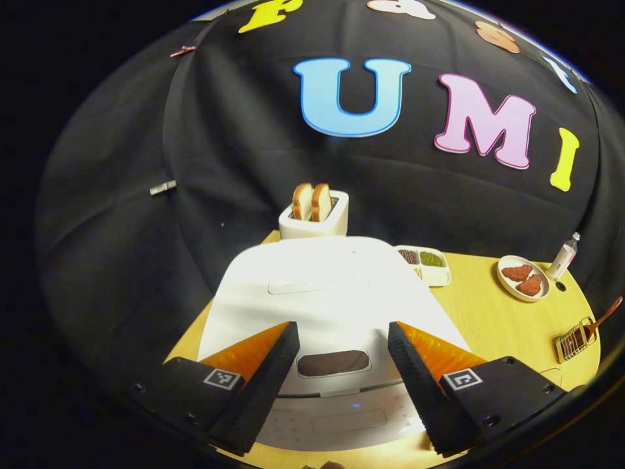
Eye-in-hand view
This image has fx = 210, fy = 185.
**Question:** So how far is the spot at [340, 133] from the spot at [450, 125]? Report lengths in m.
**Answer:** 0.308m

**Question:** Is the spot at [204, 115] nearer the camera than the spot at [450, 125] is?
**Answer:** no

**Question:** Which of the spot at [271, 184] and the spot at [434, 99] is at the greater distance from the camera?
**Answer:** the spot at [271, 184]

**Question:** The spot at [299, 232] nearer to the lens than the spot at [379, 222]?
**Answer:** yes

**Question:** What is the distance between the camera and the spot at [340, 133]? Report lengths in m.
**Answer:** 0.501m

